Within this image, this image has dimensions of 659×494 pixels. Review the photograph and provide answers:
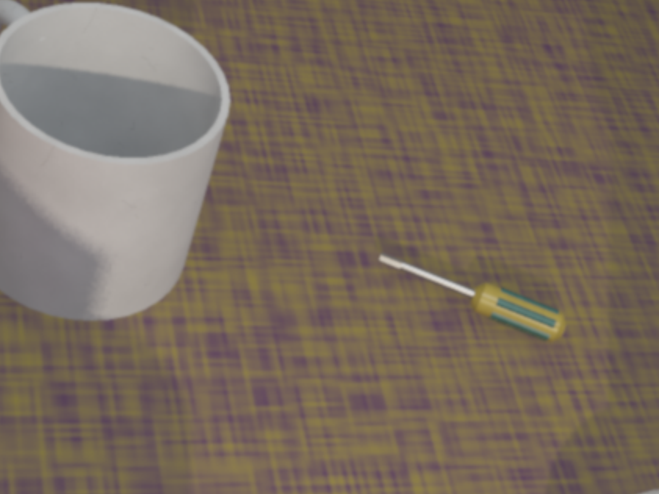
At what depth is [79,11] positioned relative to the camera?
60.9 cm

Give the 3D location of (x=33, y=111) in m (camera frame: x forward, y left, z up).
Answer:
(0.637, 0.120, 0.055)

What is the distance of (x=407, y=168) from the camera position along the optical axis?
0.728m

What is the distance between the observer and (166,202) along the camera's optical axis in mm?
581

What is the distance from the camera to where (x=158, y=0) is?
764 mm

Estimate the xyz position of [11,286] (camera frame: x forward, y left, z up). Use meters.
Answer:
(0.608, 0.123, -0.015)

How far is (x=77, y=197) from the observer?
0.566 meters

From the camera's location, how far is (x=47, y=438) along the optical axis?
572 millimetres

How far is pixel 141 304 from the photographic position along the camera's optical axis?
0.622 metres

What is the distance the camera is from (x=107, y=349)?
60.7cm

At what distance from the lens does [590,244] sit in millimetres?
725
